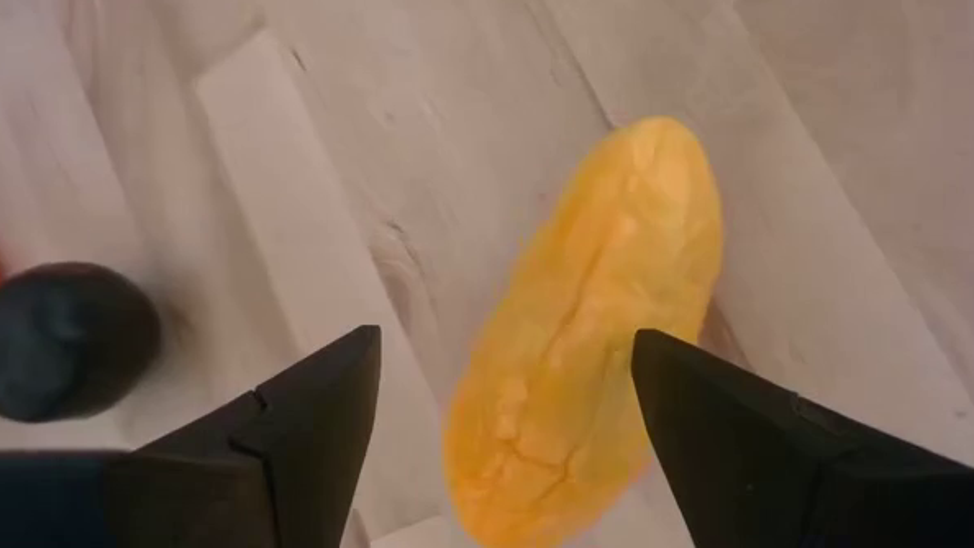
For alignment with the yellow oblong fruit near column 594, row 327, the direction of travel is right.
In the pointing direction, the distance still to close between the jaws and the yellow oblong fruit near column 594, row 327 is 1.0 cm.
